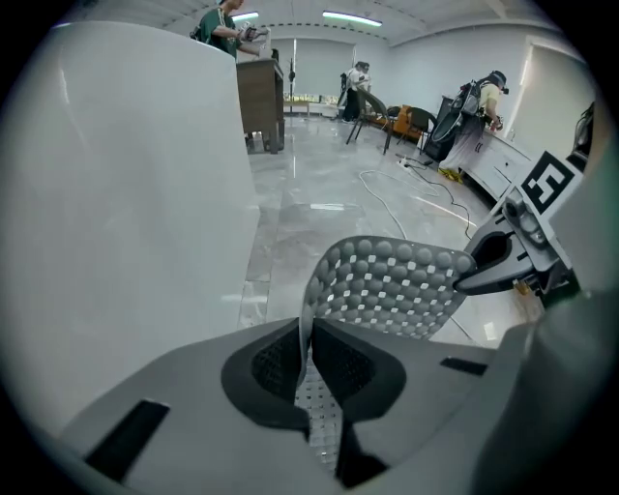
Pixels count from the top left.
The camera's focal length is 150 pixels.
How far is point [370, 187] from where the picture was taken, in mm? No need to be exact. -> 829mm
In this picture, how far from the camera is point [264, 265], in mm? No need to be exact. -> 476mm
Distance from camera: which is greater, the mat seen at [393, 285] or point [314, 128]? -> point [314, 128]
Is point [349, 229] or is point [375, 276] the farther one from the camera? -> point [349, 229]
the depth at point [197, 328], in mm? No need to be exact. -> 201mm
